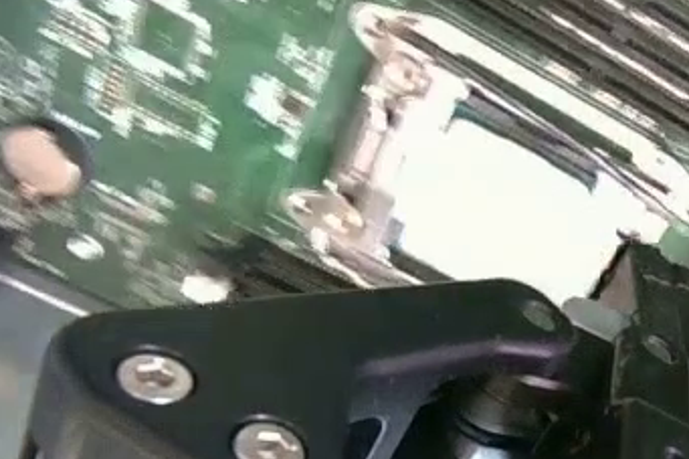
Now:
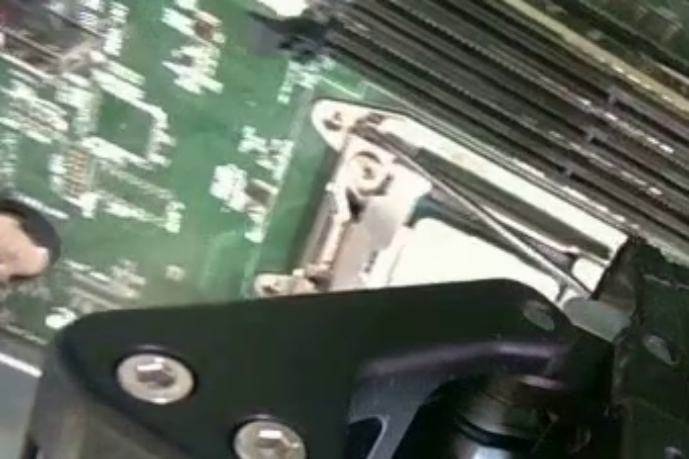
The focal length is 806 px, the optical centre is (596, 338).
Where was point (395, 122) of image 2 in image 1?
[434, 27]
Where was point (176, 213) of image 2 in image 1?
[211, 128]
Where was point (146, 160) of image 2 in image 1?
[185, 74]
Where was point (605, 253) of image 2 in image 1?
[631, 160]
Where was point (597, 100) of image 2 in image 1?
out of view
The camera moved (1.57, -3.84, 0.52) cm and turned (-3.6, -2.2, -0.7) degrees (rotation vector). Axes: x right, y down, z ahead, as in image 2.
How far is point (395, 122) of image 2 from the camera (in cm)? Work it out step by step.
Same point in image 1: (434, 27)
Lens distortion: small
Without the rotation = (434, 27) rotated by (3.6, 2.2, 0.7) degrees = (466, -32)
Disparity in y = -32 − 122 = -154 px
Pixels from centre = -32 − 338 = -370 px
Depth = (focal length × move down − pixels from centre × move ahead) / disparity = (806 × (-3.84) − (-370) × 0.52) / (-154) = (-3095.04 − (-192.4)) / (-154) = -2902.64 / (-154) = 18.8 cm
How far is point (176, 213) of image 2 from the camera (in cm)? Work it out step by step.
Same point in image 1: (211, 128)
Lens distortion: small
Without the rotation = (211, 128) rotated by (3.6, 2.2, 0.7) degrees = (245, 73)
Disparity in y = 73 − 213 = -140 px
Pixels from centre = 73 − 338 = -265 px
Depth = (focal length × move down − pixels from centre × move ahead) / disparity = (806 × (-3.84) − (-265) × 0.52) / (-140) = (-3095.04 − (-137.8)) / (-140) = -2957.24 / (-140) = 21.1 cm
